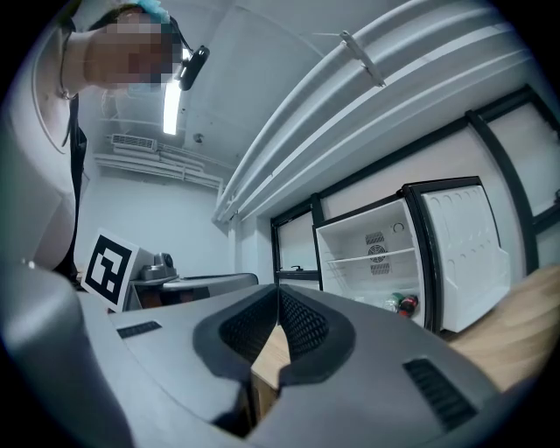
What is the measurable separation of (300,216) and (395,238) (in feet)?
4.101

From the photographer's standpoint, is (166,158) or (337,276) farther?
(166,158)

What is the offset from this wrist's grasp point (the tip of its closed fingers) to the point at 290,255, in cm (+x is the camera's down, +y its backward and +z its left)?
(40.7, -166.2, -14.2)

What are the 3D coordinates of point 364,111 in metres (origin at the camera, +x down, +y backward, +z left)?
(-0.826, -0.718, -0.625)

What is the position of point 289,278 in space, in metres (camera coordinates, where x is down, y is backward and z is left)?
(0.766, -1.681, -0.108)

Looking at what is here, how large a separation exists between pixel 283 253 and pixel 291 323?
1.872 meters

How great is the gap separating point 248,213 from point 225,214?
426mm

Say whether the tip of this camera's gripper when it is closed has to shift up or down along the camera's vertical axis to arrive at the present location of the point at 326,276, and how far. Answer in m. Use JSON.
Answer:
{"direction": "down", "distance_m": 0.192}

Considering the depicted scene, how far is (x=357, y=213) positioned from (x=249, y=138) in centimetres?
256.0

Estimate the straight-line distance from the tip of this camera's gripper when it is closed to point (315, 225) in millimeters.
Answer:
532

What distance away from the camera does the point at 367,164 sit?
992 millimetres

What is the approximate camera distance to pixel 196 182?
2.337m

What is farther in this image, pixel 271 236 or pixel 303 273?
pixel 271 236

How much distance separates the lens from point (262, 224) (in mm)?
2063

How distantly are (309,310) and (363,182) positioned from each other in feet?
4.360

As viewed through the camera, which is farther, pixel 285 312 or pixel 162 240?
pixel 162 240

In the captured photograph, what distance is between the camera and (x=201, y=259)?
83.78 inches

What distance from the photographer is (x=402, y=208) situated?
337mm

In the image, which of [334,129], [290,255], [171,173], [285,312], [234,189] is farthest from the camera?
[171,173]

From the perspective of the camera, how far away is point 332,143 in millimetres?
1033

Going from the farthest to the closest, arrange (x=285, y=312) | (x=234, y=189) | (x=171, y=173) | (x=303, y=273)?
1. (x=171, y=173)
2. (x=234, y=189)
3. (x=303, y=273)
4. (x=285, y=312)

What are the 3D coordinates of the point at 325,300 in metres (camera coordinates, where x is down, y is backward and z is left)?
(0.052, -0.077, -0.029)

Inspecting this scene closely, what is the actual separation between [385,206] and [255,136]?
2.576 m

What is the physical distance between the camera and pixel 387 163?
879 mm

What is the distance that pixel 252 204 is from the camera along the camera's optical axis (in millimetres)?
2065

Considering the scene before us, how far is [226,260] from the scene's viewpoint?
2.397 metres

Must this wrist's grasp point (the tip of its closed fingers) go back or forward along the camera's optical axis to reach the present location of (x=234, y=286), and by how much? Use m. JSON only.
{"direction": "forward", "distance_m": 0.021}
